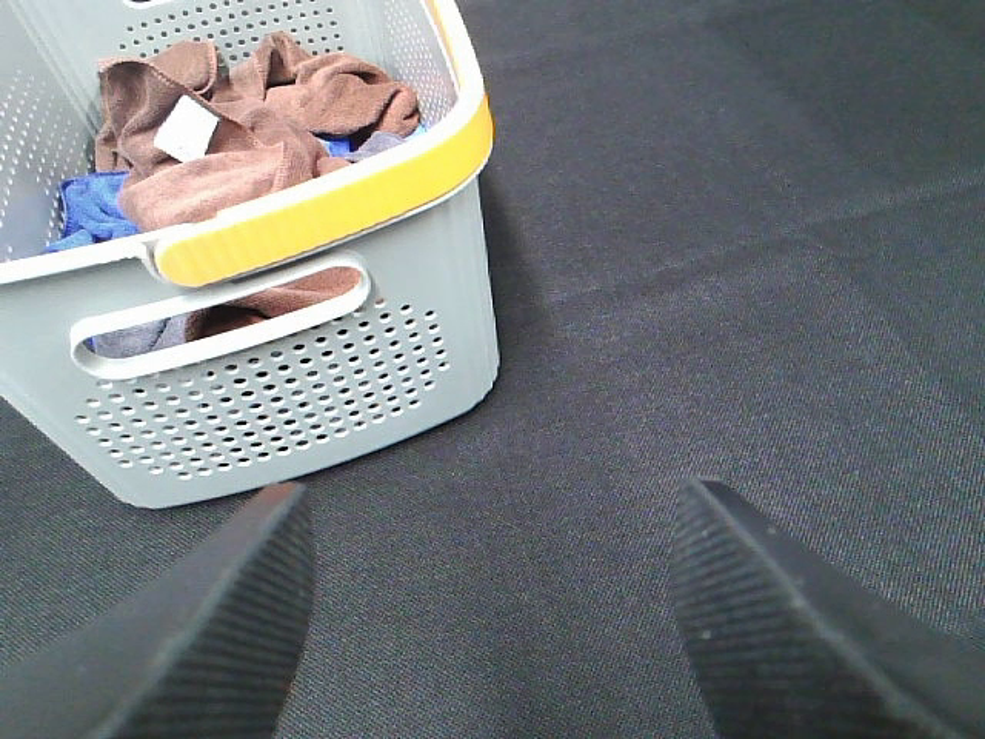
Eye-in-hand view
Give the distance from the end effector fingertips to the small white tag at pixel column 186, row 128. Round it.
39 cm away.
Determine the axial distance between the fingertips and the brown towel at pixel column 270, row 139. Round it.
That'd be 40 cm.
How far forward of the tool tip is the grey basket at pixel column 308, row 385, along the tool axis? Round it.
23 cm.
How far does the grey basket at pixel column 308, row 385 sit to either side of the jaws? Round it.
That's 8 cm to the left.
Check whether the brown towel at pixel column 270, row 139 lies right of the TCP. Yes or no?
no
